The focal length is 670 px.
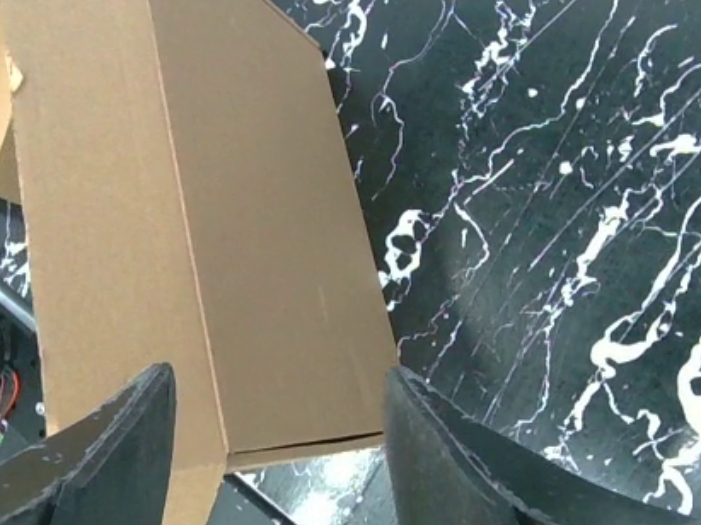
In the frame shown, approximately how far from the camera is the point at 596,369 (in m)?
0.350

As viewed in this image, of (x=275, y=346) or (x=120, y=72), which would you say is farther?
(x=275, y=346)

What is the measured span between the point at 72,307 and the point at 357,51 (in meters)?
0.297

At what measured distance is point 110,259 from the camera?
8.48 inches

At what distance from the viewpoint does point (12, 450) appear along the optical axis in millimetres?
508

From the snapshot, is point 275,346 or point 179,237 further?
point 275,346

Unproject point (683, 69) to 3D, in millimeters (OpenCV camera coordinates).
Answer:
(168, -98, 360)

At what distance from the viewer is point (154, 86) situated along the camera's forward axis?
0.846 ft

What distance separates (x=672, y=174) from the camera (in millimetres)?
353

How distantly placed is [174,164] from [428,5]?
0.241 metres

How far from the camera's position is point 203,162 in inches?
10.59

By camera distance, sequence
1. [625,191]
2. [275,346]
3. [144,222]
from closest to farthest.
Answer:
1. [144,222]
2. [275,346]
3. [625,191]

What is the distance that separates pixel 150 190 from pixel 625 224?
0.800 ft

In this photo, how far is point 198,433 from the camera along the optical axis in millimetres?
215

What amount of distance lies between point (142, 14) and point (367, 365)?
7.75 inches

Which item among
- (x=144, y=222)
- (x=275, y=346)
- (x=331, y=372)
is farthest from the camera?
(x=331, y=372)

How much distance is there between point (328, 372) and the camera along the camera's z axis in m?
0.303

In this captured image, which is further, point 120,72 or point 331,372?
point 331,372

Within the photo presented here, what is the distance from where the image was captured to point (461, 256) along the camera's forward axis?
1.276 feet

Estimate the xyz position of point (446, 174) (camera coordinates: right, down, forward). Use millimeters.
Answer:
(55, -51, 402)

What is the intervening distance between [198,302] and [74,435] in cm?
14.1

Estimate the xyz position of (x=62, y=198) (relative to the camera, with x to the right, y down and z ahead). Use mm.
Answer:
(-94, -21, 211)

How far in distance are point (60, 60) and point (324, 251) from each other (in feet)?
0.529
